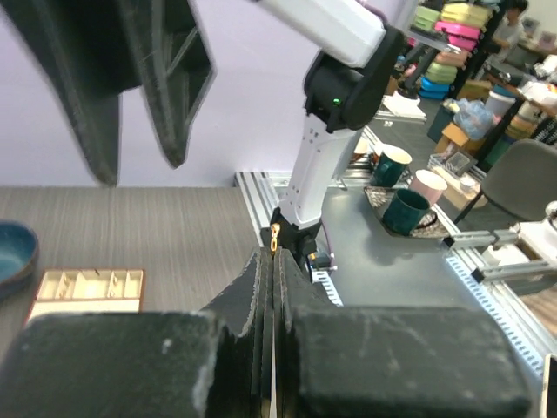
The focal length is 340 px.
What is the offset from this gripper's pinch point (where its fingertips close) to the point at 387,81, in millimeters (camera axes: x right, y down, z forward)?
(135, -176, 265)

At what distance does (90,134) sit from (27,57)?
628mm

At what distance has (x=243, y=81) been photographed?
2.457ft

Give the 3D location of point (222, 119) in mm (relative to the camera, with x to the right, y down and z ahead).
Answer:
(-132, -211, 794)

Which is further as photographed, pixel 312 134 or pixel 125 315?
pixel 312 134

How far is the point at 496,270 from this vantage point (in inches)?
32.63

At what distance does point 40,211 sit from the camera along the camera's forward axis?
0.660 meters

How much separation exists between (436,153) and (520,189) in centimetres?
145.7

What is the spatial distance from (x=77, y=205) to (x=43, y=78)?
9.56 inches

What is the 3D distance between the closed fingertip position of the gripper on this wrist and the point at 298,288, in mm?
56

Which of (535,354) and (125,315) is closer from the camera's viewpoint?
(125,315)

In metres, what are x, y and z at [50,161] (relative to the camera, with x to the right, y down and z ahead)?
(-0.489, -0.105, 0.724)

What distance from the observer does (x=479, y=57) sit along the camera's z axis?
4228mm

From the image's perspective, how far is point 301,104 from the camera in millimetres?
834

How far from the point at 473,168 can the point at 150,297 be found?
3.199m

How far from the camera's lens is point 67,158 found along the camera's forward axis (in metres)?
0.731

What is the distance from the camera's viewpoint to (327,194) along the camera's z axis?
3.049 feet

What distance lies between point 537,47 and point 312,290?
5.824m

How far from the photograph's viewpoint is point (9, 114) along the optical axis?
640mm

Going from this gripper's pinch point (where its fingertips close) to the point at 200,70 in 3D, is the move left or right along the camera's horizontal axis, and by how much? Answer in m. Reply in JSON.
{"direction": "left", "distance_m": 0.040}

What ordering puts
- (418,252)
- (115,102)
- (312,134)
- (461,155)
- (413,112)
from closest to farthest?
1. (115,102)
2. (312,134)
3. (418,252)
4. (413,112)
5. (461,155)

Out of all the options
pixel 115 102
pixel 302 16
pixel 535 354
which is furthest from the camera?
pixel 535 354

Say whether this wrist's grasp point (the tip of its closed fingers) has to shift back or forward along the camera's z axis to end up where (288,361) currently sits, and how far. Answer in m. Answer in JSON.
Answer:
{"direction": "back", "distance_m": 0.101}

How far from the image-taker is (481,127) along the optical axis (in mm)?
3032

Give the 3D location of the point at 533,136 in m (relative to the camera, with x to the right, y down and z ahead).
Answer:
(2.390, -0.702, 3.182)

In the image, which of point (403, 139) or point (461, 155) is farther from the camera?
point (403, 139)

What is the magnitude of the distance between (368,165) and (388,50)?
0.748 m
